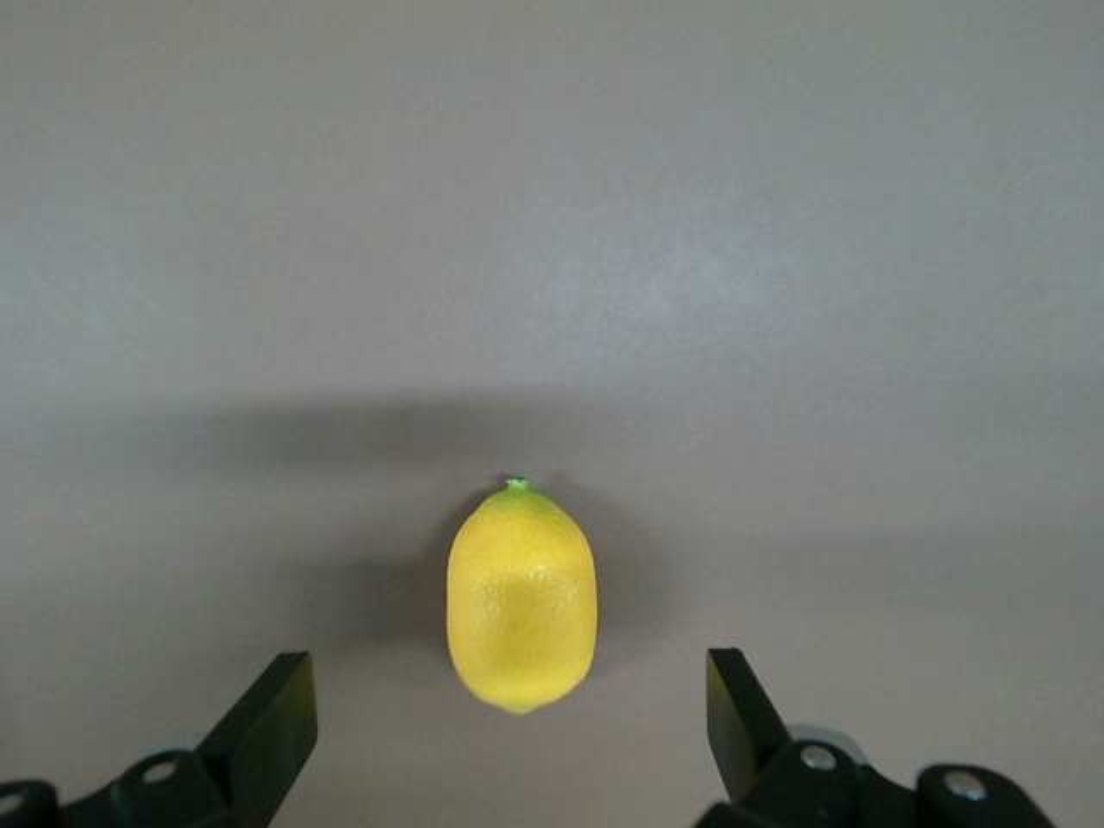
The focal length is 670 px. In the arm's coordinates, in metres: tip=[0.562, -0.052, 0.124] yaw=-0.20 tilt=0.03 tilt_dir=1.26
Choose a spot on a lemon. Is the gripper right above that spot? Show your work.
Lemon: pixel (523, 587)
Going straight down, the gripper lands at: (523, 564)
Error right in the picture ≈ -0.001 m
Error up in the picture ≈ -0.007 m
Picture right, in the arm's axes = (cos(yaw), sin(yaw)) = (cos(-0.20), sin(-0.20)) = (0.980, -0.199)
Picture up, in the arm's axes = (-sin(yaw), cos(yaw)) = (0.199, 0.980)
Move = error right × picture right + error up × picture up = -0.001 × (0.980, -0.199) + (-0.007) × (0.199, 0.980) = (-0.002, -0.007) m
New position = tip + move = (0.562, -0.052) + (-0.002, -0.007) = (0.560, -0.059) m
Length of the move = √((-0.002)² + (-0.007)²) = 0.007 m
Lined up (within 0.02 m)? 0.007 < 0.02, so yes
